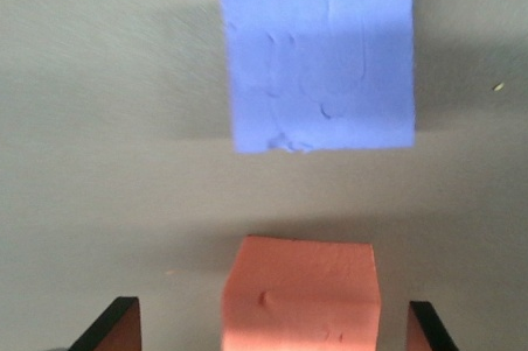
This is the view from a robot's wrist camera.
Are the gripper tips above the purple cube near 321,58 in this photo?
No.
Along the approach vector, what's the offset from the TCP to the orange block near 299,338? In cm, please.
About 0.7 centimetres along the axis.
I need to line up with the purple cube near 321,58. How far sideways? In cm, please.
Around 1.7 centimetres right.
